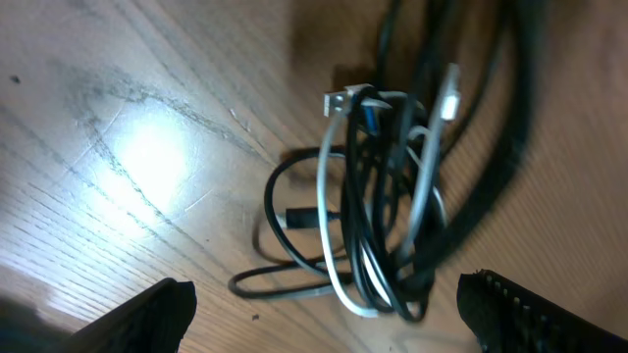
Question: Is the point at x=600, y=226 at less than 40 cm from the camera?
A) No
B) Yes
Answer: B

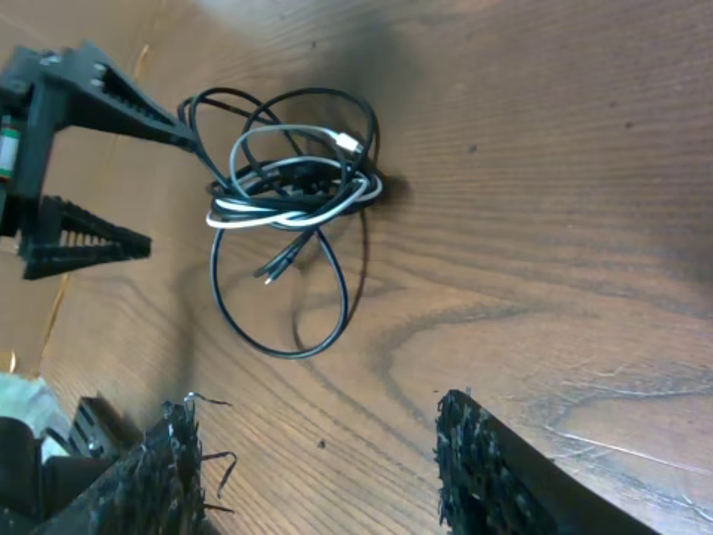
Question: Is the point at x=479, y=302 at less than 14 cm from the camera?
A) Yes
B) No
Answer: B

